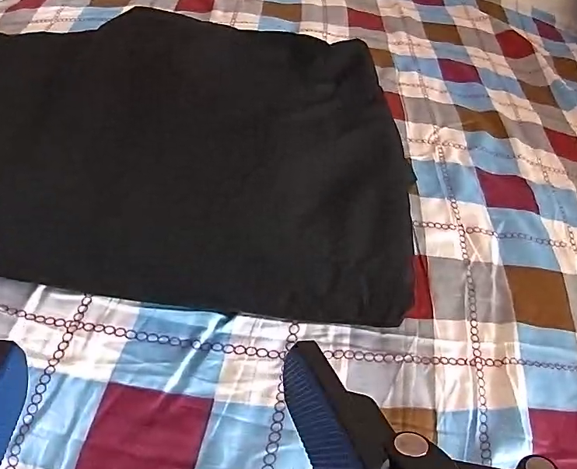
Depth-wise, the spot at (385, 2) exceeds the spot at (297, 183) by 53.5 cm.
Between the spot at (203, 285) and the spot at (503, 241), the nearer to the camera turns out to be the spot at (203, 285).
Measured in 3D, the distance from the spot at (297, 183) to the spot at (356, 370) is 13.6 cm.
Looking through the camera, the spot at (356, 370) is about 32.6 cm away.
